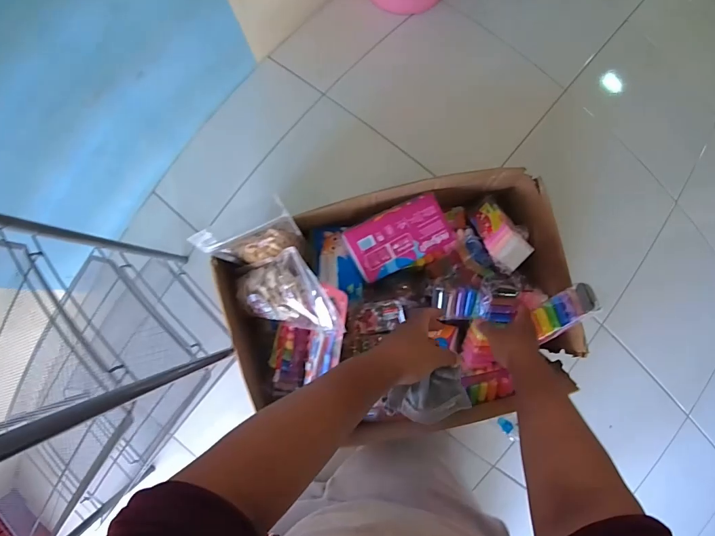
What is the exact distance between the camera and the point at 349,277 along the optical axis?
0.703 m

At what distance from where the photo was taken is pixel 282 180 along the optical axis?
84.5 centimetres

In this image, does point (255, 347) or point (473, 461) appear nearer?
point (255, 347)

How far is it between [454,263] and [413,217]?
10.2 cm

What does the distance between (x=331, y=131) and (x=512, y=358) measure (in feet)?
1.932

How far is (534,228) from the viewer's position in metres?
0.667

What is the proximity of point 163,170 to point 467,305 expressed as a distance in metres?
0.698

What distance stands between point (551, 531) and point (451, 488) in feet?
0.873

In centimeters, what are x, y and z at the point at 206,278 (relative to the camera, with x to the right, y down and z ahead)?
(-30.8, 1.6, 81.6)

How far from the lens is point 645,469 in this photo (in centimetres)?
77.3

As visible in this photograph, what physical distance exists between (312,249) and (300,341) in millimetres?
159

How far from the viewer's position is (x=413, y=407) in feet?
1.589

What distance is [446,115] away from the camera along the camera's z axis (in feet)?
2.806

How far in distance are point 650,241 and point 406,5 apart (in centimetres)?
79.5

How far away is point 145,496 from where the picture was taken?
25.9cm

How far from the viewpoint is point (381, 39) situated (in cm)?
86.4

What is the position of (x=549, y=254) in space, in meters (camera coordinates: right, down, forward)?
(0.318, -0.028, 0.648)

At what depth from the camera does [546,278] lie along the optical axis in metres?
0.671

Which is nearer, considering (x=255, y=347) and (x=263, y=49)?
(x=255, y=347)

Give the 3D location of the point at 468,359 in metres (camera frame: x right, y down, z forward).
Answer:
(0.186, 0.153, 0.672)
